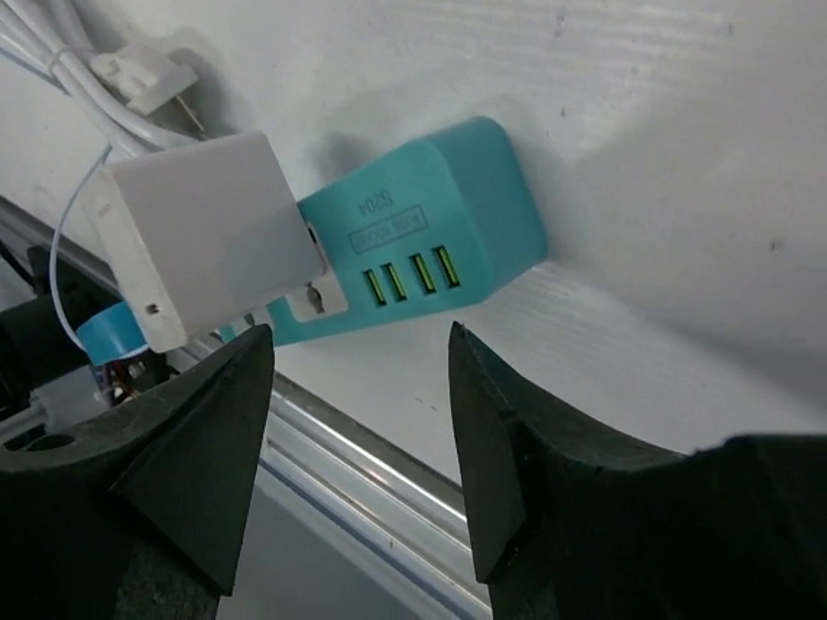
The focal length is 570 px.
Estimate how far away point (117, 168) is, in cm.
15.3
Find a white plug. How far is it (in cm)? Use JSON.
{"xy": [140, 71], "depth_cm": 23.6}
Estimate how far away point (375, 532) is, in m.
0.295
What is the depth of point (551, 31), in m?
0.147
